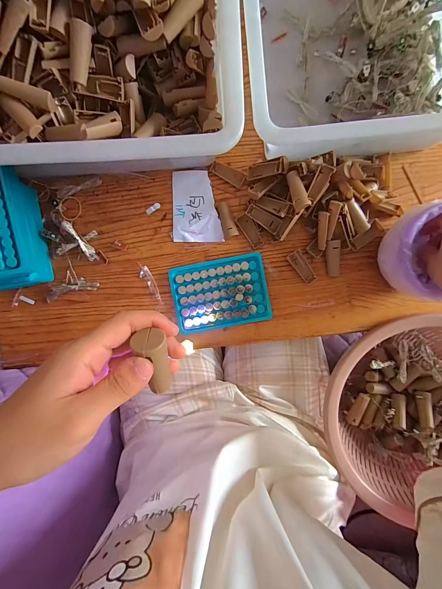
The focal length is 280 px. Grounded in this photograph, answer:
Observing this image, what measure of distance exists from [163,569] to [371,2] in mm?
624

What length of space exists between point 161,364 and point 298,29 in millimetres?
465

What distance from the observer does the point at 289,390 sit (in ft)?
1.373

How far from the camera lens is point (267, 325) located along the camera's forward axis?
1.291 feet

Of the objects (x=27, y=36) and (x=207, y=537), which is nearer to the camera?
(x=207, y=537)

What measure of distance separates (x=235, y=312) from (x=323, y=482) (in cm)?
26.3

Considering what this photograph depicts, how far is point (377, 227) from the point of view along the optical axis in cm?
38.3

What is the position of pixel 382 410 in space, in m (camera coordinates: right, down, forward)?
(0.257, 0.184, 0.439)

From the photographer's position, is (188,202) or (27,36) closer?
(27,36)

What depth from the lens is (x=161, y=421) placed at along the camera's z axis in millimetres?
412

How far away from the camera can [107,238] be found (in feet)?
1.294

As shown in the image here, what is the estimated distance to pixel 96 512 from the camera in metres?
0.371

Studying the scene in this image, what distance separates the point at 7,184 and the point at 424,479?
22.21 inches

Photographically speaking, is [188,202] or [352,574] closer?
[352,574]

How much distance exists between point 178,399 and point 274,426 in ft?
0.480

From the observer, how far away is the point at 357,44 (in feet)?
1.207

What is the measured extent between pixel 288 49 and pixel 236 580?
0.585 metres

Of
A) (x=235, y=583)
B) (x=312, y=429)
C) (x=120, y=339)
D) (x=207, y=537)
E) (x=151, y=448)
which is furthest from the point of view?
(x=312, y=429)

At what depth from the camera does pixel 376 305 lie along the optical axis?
39.1 cm

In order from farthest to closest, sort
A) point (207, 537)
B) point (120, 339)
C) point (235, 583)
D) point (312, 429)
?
point (312, 429)
point (207, 537)
point (235, 583)
point (120, 339)

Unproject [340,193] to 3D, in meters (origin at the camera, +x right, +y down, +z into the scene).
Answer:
(0.154, -0.131, 0.356)

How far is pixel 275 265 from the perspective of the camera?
1.287ft

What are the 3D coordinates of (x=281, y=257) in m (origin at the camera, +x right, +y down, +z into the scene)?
(0.086, -0.053, 0.392)
